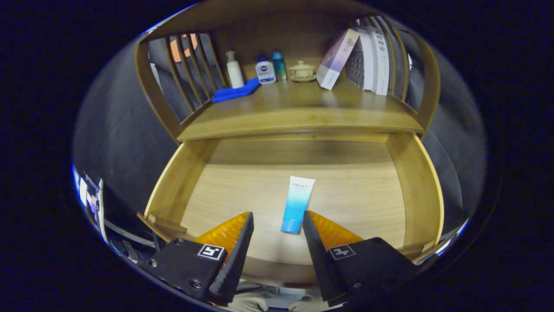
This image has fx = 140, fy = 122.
the white pump bottle at x=234, y=70/the warm brown countertop at x=303, y=110 closer to camera: the warm brown countertop
the tube at x=297, y=203 - width: 37 mm
more distant: the drawer at x=190, y=182 or the teal bottle at x=279, y=65: the teal bottle
nearer the camera, the royal blue cloth at x=236, y=92 or the tube at x=297, y=203: the tube
